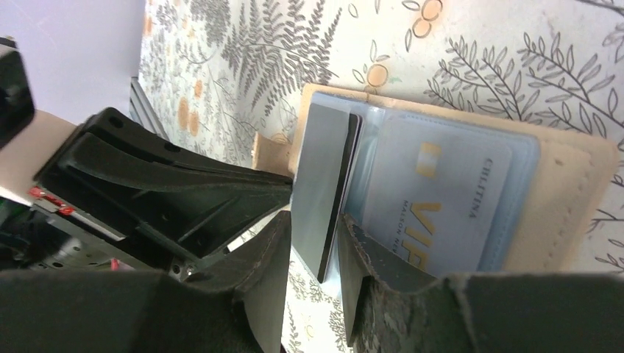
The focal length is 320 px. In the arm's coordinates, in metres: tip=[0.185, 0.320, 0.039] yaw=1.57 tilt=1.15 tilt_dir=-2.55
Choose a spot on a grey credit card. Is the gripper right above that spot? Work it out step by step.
Grey credit card: at (320, 169)
Where the gripper would land: (362, 213)
Offset right in the picture ≈ -0.015 m
Offset up in the picture ≈ 0.024 m
Picture right, in the arm's axes = (cos(yaw), sin(yaw)) = (cos(1.57), sin(1.57)) = (0.001, 1.000)
Picture up, in the arm's axes = (-sin(yaw), cos(yaw)) = (-1.000, 0.001)
Move = offset right × picture right + offset up × picture up = -0.015 × (0.001, 1.000) + 0.024 × (-1.000, 0.001) = (-0.024, -0.015) m
Target = tip + move = (0.185, 0.320) + (-0.024, -0.015) = (0.161, 0.305) m
Length of the move = √((-0.024)² + (-0.015)²) = 0.028 m
Lined up (within 0.02 m)? 0.028 ≥ 0.02, so no
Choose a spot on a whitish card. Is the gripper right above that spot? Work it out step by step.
Whitish card: at (435, 199)
Where the gripper would land: (362, 213)
Offset right in the picture ≈ 0.051 m
Offset up in the picture ≈ 0.011 m
Picture right, in the arm's axes = (cos(yaw), sin(yaw)) = (cos(1.57), sin(1.57)) = (0.001, 1.000)
Picture up, in the arm's axes = (-sin(yaw), cos(yaw)) = (-1.000, 0.001)
Move = offset right × picture right + offset up × picture up = 0.051 × (0.001, 1.000) + 0.011 × (-1.000, 0.001) = (-0.011, 0.051) m
Target = tip + move = (0.185, 0.320) + (-0.011, 0.051) = (0.174, 0.371) m
Length of the move = √((-0.011)² + 0.051²) = 0.052 m
Lined up (within 0.02 m)? 0.052 ≥ 0.02, so no
